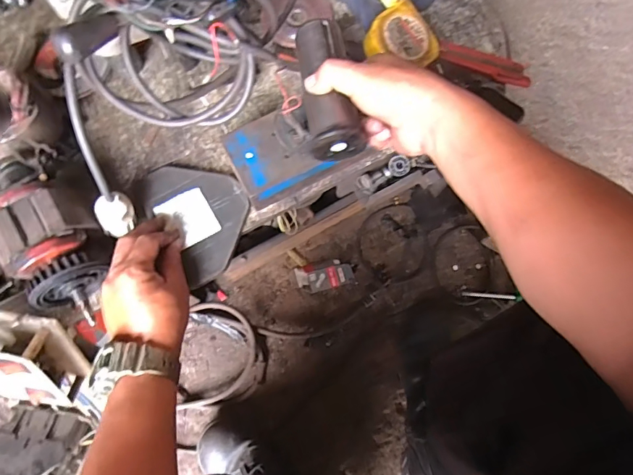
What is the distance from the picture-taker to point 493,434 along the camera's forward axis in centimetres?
48.7

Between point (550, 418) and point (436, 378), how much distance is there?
17.7 centimetres

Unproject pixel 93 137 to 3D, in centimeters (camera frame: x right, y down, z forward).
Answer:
(-26.6, -11.9, 53.3)

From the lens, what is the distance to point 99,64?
1.727ft

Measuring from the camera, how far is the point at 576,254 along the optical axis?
0.939ft

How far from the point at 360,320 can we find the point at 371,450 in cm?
20.7

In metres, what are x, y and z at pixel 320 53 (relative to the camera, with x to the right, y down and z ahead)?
(0.004, -0.174, 0.419)

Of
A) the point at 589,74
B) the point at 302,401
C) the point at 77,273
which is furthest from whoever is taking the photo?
the point at 589,74

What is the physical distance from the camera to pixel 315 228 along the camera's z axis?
30.09 inches

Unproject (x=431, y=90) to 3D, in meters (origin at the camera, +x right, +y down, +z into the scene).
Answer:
(0.093, -0.119, 0.360)

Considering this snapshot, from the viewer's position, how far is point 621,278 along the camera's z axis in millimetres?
271

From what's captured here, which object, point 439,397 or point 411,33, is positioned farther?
point 439,397

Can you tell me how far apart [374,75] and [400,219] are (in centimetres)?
47.6

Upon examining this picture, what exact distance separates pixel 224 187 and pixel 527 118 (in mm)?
673

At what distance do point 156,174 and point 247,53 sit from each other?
7.49 inches

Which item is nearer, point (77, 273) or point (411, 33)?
point (77, 273)

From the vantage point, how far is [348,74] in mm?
380

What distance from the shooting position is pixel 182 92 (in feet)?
1.806

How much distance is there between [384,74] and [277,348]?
0.522 metres

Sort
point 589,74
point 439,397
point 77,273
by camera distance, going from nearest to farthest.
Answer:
point 77,273 → point 439,397 → point 589,74

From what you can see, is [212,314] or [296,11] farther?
[212,314]

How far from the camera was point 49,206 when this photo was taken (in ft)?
1.402

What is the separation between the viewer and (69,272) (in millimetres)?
421
